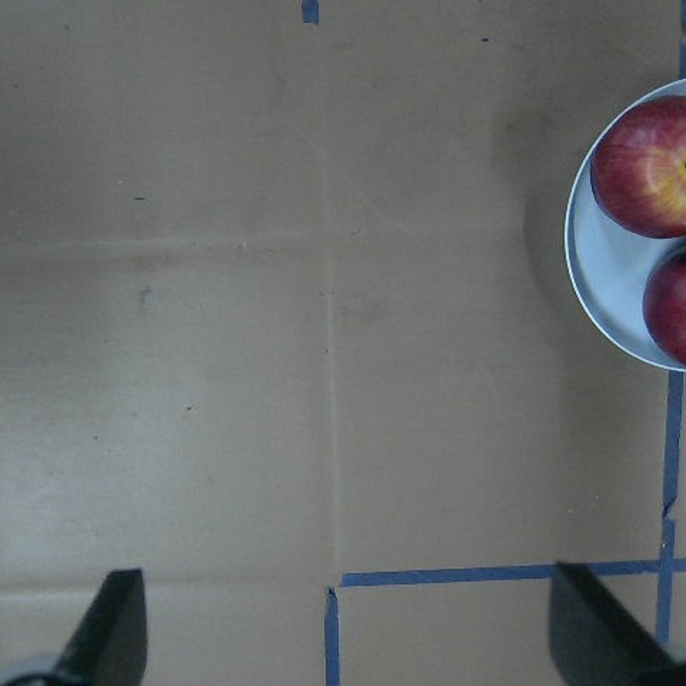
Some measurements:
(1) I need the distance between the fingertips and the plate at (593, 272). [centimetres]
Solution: 33.9
